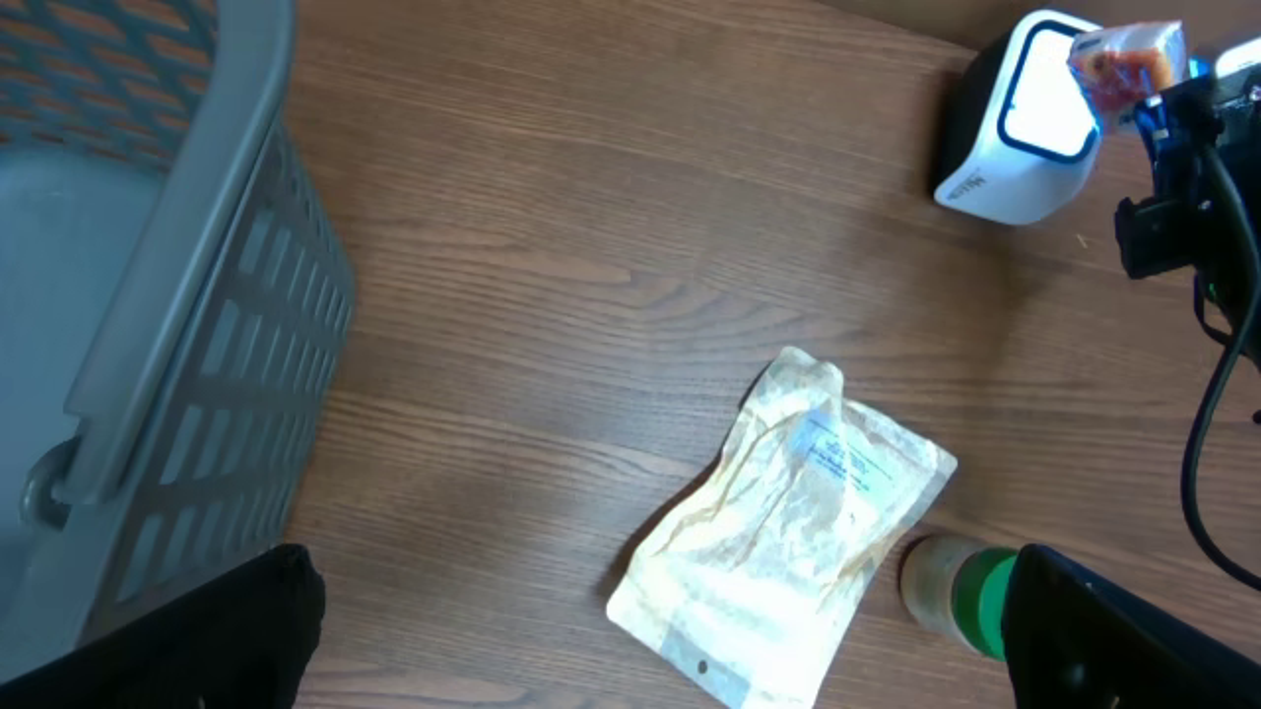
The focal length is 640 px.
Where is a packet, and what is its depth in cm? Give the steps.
Pixel: (751, 572)
Edge pixels: (706, 482), (861, 594)
Size in the image = √((861 - 706)² + (594 - 482)²) = 191 px
Physical size ≈ 12.3 cm
Distance from the camera = focal length · physical size / size in the image = 640 · 12.3 / 191 = 41.2 cm
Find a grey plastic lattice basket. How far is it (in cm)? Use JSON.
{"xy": [178, 282], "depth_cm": 16.0}
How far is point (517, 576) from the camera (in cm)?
41.8
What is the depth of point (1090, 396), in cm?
49.6
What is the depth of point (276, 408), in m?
0.30
